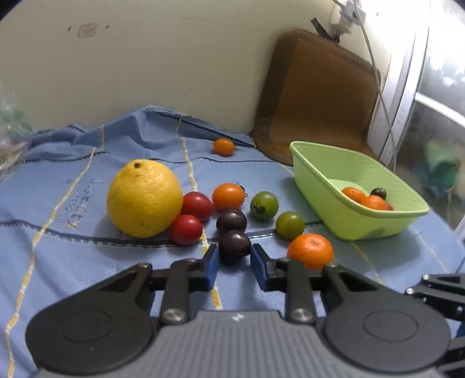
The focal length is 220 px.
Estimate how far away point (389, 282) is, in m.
0.166
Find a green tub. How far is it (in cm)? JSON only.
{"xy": [363, 221], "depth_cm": 18.2}
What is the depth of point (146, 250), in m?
0.158
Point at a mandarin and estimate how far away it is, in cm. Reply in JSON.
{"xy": [310, 250], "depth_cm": 15.3}
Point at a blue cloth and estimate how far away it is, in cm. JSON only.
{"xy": [58, 262], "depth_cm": 12.1}
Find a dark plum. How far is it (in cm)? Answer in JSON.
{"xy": [234, 244], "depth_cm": 14.9}
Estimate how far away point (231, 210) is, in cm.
18.8
